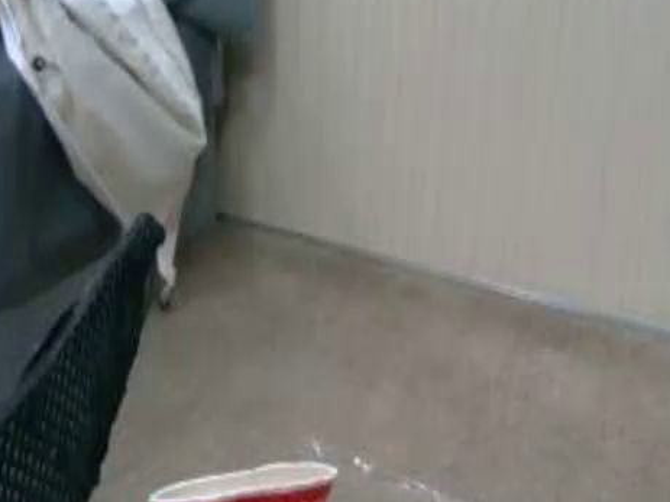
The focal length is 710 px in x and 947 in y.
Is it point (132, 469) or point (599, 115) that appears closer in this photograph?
point (132, 469)

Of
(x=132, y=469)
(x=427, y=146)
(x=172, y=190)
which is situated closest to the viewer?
(x=132, y=469)

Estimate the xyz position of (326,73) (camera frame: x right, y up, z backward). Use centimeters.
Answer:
(-1.1, 21.0, -113.2)

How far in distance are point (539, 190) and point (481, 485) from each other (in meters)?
0.416

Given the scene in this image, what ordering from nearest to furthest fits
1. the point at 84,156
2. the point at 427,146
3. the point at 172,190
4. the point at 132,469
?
the point at 132,469 < the point at 84,156 < the point at 172,190 < the point at 427,146

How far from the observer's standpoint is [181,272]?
111.9 centimetres

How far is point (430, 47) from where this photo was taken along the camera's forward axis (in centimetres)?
105.0

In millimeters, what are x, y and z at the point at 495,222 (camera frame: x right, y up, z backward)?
(247, 33, -1068)

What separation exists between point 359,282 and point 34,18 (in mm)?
516

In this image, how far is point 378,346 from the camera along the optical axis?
3.142 feet

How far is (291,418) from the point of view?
32.73 inches

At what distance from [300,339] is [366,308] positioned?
0.119 metres

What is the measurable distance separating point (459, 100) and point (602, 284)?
296 millimetres

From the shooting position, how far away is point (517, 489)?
0.731 metres

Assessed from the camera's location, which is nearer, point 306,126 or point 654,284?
point 654,284

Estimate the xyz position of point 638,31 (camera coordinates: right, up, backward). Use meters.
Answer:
(0.410, 0.223, -0.921)

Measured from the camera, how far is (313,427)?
2.679ft

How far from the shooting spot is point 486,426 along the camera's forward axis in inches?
32.31

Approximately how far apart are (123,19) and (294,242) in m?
0.412

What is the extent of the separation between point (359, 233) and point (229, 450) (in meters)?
0.459

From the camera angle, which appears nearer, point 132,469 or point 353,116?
point 132,469

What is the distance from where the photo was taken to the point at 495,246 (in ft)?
3.534

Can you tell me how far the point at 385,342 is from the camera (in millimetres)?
964
